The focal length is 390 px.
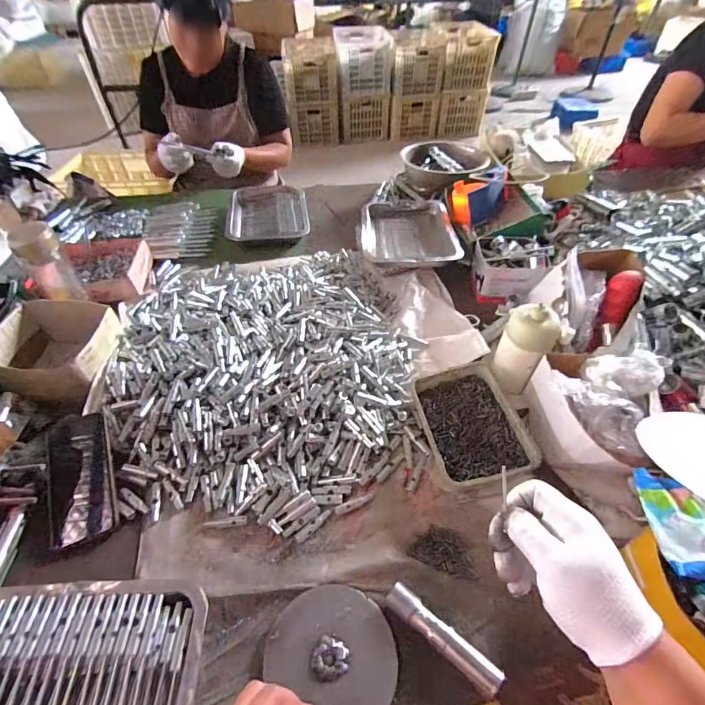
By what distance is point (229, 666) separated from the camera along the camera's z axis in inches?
15.14

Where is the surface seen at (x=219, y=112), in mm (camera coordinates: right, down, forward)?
(-401, -724, 1191)

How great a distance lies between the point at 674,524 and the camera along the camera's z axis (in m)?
0.35

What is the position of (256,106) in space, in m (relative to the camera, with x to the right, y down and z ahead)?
(-0.304, -0.777, 1.246)

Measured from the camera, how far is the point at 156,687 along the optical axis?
364 millimetres

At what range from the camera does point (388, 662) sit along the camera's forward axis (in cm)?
38.2

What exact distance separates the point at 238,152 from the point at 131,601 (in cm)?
110.1

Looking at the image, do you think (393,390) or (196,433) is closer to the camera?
(196,433)

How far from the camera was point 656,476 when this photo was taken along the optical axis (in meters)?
0.40

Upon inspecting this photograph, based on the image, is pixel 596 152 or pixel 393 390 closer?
pixel 393 390

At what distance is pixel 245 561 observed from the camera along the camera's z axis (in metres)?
0.45

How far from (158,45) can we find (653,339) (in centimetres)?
147.6

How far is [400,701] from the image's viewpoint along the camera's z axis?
0.36 m

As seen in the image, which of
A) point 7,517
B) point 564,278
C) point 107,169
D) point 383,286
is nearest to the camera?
point 7,517

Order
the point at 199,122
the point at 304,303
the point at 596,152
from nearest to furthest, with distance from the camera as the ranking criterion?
the point at 304,303, the point at 199,122, the point at 596,152

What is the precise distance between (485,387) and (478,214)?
0.46m

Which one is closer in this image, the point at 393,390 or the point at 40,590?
the point at 40,590

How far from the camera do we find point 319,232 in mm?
960

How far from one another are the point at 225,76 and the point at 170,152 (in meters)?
0.36

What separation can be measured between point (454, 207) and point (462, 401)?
1.615ft

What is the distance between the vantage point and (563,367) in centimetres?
51.7

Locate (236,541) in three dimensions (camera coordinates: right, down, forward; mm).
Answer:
(-138, 224, 469)

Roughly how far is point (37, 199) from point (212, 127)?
51.2 cm
